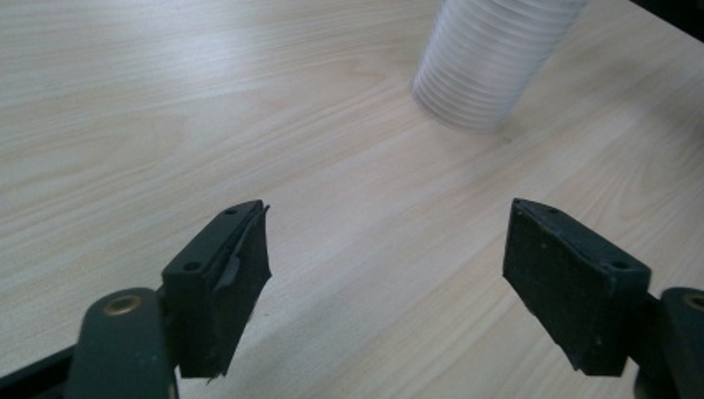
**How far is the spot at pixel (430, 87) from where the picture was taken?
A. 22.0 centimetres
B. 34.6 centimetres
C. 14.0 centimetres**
A

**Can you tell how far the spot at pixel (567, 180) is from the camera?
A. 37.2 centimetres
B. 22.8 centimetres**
B

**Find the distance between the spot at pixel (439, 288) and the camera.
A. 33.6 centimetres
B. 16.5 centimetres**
B

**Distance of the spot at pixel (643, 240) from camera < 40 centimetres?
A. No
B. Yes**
B

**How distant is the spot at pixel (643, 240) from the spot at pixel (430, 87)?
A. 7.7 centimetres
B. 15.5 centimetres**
B

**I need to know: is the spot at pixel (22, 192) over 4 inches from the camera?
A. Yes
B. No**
A

